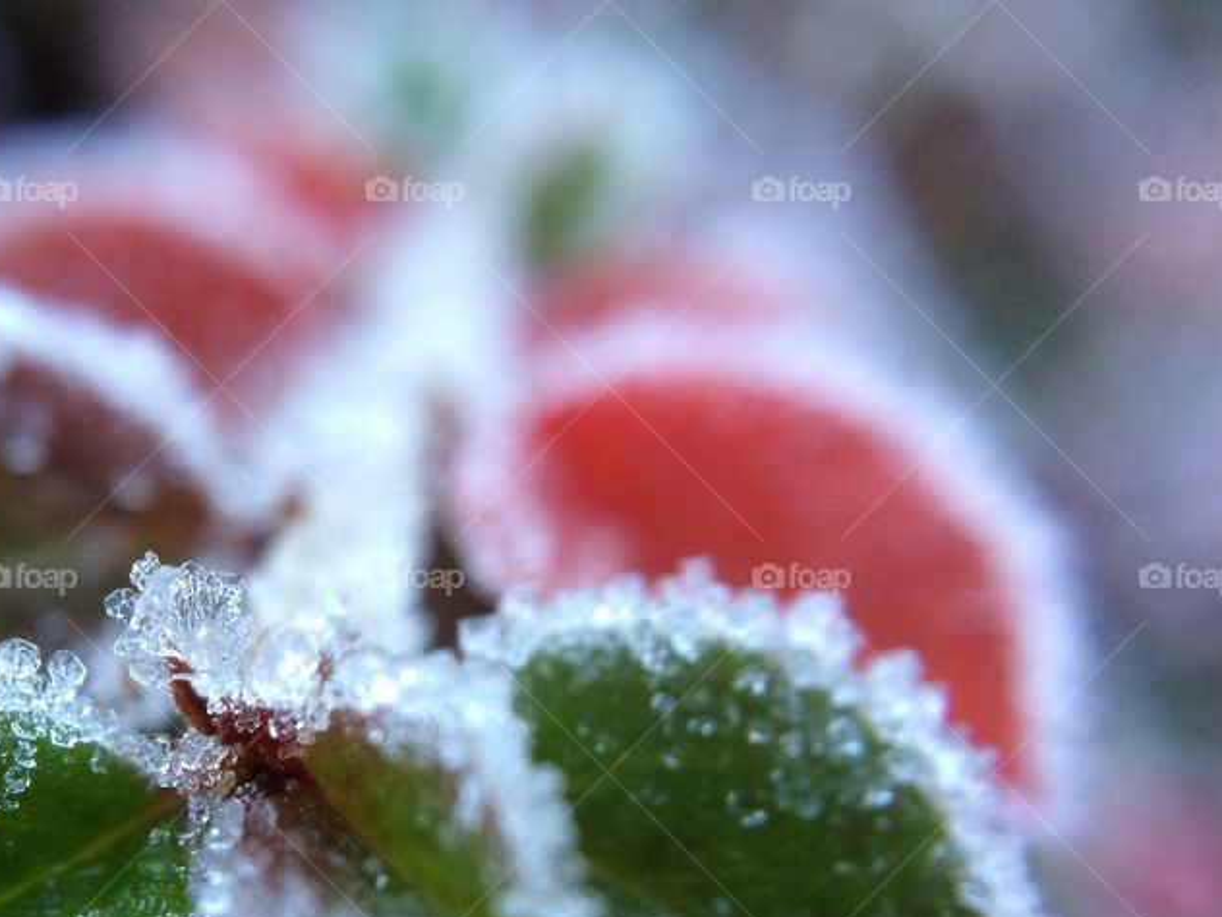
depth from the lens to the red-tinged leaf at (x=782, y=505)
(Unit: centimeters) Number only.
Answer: 5.4
